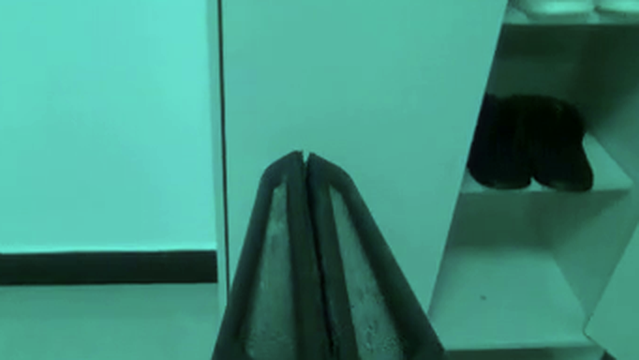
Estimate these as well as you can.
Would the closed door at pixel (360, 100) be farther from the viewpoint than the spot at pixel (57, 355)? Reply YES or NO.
NO
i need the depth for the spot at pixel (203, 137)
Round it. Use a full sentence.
Along the camera's viewing axis, the spot at pixel (203, 137) is 81 centimeters out.
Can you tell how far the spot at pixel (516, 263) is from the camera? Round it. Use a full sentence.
From the lens, the spot at pixel (516, 263) is about 87 centimeters away.
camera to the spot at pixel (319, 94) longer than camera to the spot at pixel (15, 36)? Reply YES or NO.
NO
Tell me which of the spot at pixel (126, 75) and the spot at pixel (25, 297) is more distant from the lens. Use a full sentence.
Checking the spot at pixel (126, 75) against the spot at pixel (25, 297), the farther from the camera turns out to be the spot at pixel (25, 297).
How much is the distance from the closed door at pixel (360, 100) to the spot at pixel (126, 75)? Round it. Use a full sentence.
distance from the closed door at pixel (360, 100) to the spot at pixel (126, 75) is roughly 36 centimeters
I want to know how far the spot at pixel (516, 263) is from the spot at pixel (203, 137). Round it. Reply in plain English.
Straight-line distance, the spot at pixel (516, 263) to the spot at pixel (203, 137): 46 centimeters.
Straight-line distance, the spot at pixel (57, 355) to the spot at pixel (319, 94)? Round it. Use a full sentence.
From the spot at pixel (57, 355) to the spot at pixel (319, 94) it is 59 centimeters.
